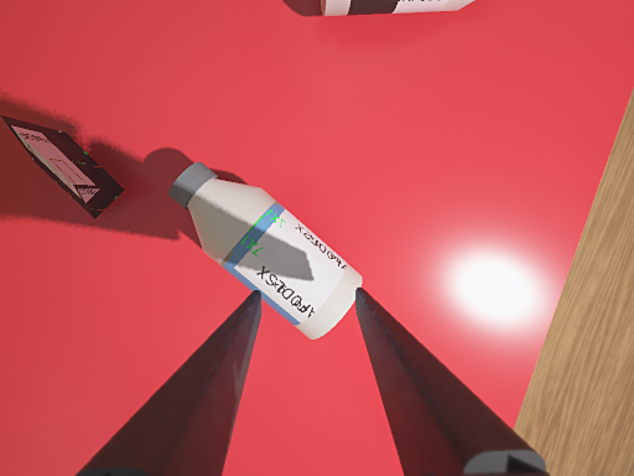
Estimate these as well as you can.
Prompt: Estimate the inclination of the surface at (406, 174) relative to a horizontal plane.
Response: 0°.

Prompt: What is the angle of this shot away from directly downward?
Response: 8°.

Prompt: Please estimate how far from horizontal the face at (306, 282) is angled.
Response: 10°.

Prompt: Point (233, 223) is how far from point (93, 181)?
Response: 4 inches.

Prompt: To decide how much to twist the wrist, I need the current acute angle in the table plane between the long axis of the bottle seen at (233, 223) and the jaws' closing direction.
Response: 43°.

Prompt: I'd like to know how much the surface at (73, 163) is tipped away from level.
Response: 90°.

